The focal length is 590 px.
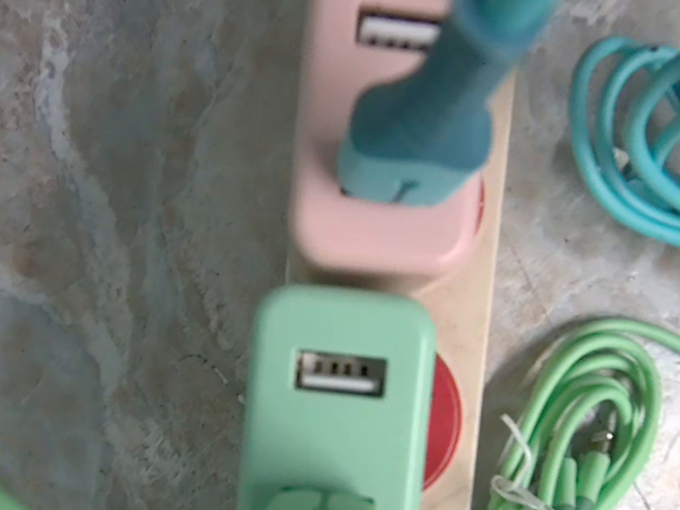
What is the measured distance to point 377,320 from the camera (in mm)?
85

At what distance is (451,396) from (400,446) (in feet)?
0.16

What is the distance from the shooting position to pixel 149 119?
162mm

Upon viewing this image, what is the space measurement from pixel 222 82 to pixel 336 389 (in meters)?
0.10

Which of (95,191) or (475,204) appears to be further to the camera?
(95,191)

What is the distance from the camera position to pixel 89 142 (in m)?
0.16

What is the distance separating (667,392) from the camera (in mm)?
162

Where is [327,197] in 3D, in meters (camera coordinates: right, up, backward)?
(-0.002, 0.007, -0.092)

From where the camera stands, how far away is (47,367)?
158mm

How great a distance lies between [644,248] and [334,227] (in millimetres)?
110

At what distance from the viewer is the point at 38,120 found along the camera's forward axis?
16.2 centimetres

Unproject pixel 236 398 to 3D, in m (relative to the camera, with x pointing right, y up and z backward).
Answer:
(-0.029, -0.038, -0.159)

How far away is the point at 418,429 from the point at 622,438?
3.98 inches

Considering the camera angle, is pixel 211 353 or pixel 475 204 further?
pixel 211 353

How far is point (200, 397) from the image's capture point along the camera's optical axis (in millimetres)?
159

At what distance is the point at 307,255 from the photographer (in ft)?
0.30

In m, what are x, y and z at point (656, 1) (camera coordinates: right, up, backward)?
(0.080, 0.058, -0.165)

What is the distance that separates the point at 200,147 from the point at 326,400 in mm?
98

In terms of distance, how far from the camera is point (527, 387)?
0.16m

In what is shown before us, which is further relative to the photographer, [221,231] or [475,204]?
[221,231]

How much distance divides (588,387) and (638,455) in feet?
0.07
